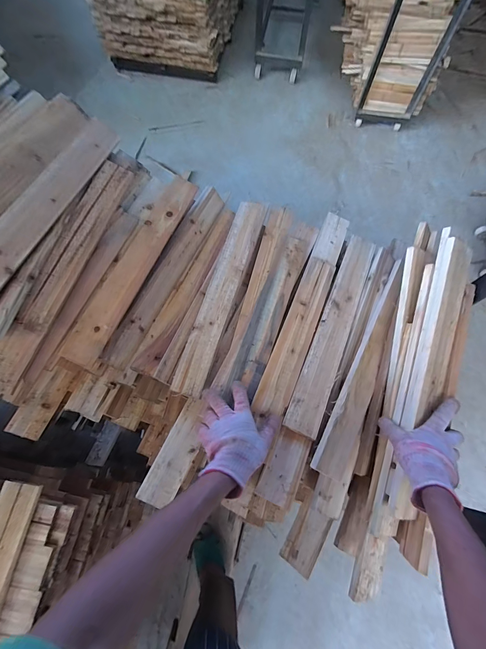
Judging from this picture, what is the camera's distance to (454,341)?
1.780ft

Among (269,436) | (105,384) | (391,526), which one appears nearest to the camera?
(269,436)

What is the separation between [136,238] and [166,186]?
0.572 ft

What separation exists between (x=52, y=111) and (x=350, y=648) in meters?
2.156

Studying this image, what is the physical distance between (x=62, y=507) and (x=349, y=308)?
0.684 metres

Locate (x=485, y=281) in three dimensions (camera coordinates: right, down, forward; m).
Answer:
(0.436, -0.078, 0.536)

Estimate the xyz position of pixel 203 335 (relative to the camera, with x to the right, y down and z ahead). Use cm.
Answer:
(-8.1, 2.3, 61.8)

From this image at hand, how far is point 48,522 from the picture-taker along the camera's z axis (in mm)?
551

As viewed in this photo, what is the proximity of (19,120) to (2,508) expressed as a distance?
0.704m

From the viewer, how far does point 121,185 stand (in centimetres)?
63.7

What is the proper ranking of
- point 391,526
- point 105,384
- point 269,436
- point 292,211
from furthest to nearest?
point 292,211 → point 105,384 → point 391,526 → point 269,436

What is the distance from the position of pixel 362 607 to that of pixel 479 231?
248.1 centimetres

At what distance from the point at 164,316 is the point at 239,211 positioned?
324 mm

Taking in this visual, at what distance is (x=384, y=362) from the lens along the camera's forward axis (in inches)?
23.21

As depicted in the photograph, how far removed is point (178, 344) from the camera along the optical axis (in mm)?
630

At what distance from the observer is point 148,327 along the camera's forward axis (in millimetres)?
670

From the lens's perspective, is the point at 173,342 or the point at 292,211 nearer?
the point at 173,342

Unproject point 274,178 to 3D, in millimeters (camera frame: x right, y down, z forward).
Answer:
(250, -1158, 2376)

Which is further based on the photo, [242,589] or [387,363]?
[242,589]

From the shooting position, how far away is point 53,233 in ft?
1.800

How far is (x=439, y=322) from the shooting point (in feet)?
1.724

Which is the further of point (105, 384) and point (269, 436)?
point (105, 384)

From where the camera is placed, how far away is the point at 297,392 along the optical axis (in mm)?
549
